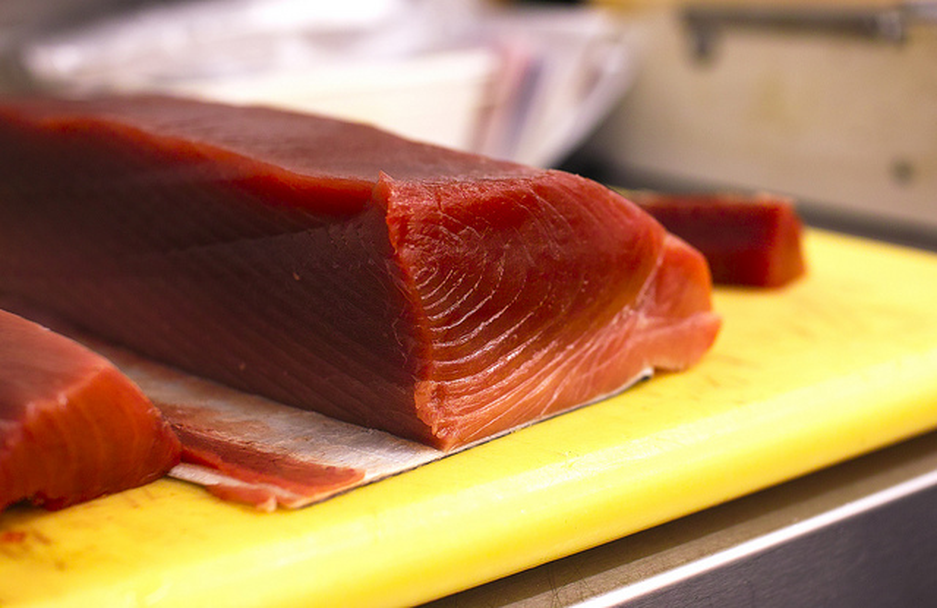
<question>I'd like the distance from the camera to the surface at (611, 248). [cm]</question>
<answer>66.3</answer>
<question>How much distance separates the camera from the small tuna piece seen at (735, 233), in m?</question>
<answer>0.822</answer>
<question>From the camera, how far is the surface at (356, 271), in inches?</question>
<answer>24.6</answer>
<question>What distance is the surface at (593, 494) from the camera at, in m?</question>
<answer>0.605</answer>
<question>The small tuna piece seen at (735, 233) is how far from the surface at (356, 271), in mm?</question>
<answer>281</answer>
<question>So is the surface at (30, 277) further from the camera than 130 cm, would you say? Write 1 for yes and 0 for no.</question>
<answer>0</answer>
